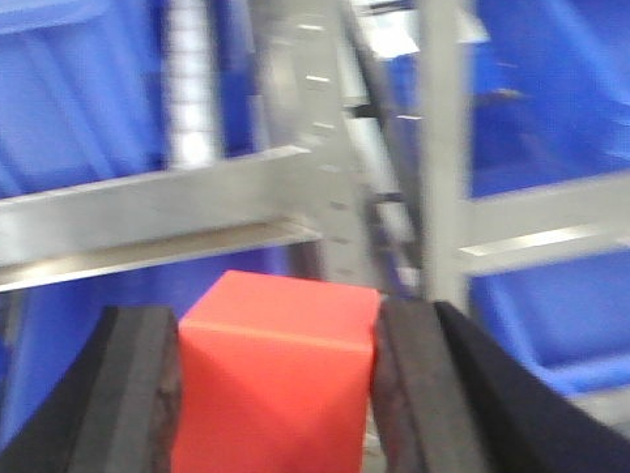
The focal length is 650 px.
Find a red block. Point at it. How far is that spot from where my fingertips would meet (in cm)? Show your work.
Where the fingertips would meet: at (275, 337), depth ≈ 12.0 cm
Red block: at (276, 348), depth ≈ 10.4 cm
Ahead = object depth - fingertip depth = 10.4 - 12.0 = -1.6 cm
Right of the fingertips ≈ 0.0 cm
Down from the fingertips ≈ -0.2 cm
Straight-line distance = √(ahead² + right² + down²) = √((-1.6)² + 0.0² + (-0.2)²) = 1.6 cm
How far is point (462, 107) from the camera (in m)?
0.551
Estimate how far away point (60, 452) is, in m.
0.079
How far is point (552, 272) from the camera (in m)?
0.991
